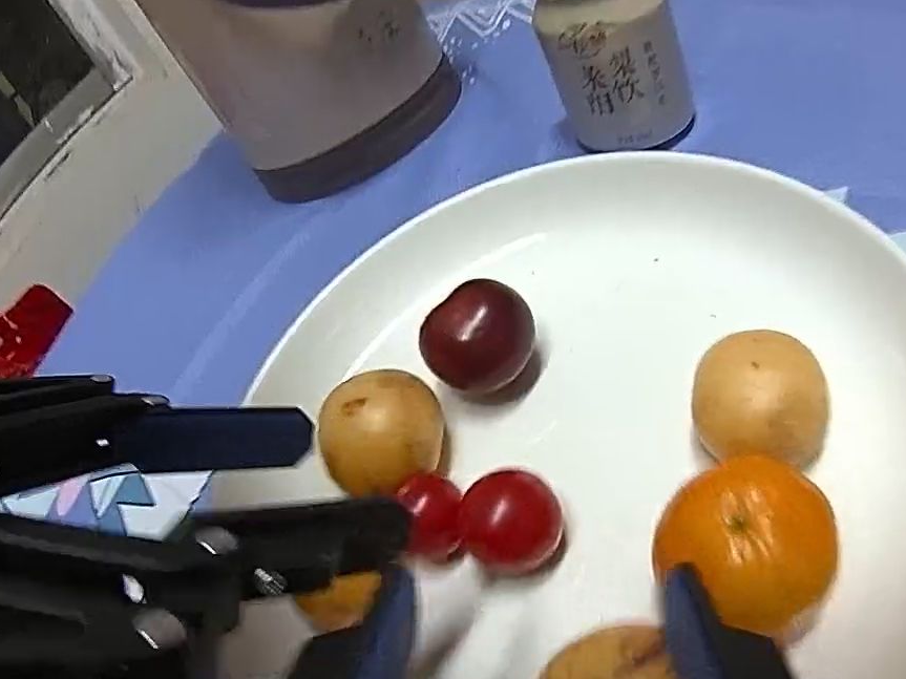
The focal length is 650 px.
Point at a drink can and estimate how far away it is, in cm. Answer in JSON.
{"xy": [603, 21], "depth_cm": 23.6}
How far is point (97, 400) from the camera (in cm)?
14.4
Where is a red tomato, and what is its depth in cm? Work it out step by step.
Pixel: (509, 514)
Edges: (473, 483), (548, 558)
Size in the image = √((548 - 473)² + (558 - 483)²) = 106 px
Real size ≈ 3.0 cm
Depth = focal length · real size / size in the image = 650 · 3.0 / 106 = 18.4 cm
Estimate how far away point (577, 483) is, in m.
0.207
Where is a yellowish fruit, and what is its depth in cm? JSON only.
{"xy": [760, 390], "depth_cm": 16.9}
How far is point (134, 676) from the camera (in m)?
0.072
